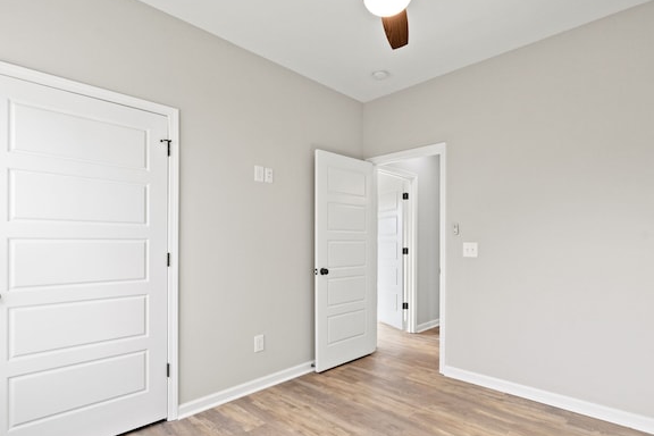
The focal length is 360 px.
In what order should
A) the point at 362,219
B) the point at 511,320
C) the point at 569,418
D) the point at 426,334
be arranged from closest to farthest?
the point at 569,418, the point at 511,320, the point at 362,219, the point at 426,334

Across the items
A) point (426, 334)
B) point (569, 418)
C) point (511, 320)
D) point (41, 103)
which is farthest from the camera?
point (426, 334)

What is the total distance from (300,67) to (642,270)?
312 cm

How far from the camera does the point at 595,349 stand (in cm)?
251

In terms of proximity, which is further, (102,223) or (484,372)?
(484,372)

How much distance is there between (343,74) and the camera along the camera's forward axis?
3501 millimetres

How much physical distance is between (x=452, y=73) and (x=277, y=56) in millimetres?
1630

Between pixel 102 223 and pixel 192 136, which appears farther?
pixel 192 136

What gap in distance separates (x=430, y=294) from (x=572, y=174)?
2880 millimetres

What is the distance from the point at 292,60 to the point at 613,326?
3.27 meters

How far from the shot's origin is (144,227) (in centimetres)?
242

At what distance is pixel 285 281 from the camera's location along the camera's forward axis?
3289 millimetres

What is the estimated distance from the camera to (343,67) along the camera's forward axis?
336cm

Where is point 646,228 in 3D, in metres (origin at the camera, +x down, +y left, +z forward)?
(0.07, -2.14, 2.34)

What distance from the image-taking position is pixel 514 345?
9.55 feet

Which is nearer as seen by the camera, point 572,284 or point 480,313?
point 572,284

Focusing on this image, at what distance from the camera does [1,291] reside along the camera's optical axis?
1.93m

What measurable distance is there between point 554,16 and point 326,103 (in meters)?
2.04

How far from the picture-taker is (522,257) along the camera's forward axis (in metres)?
2.90

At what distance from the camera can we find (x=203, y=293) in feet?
8.88

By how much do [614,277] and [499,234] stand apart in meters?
0.84

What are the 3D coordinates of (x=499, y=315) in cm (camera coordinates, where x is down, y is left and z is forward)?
(83, -147, 301)

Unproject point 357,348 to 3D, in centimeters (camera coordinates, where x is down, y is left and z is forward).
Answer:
(139, -32, 379)
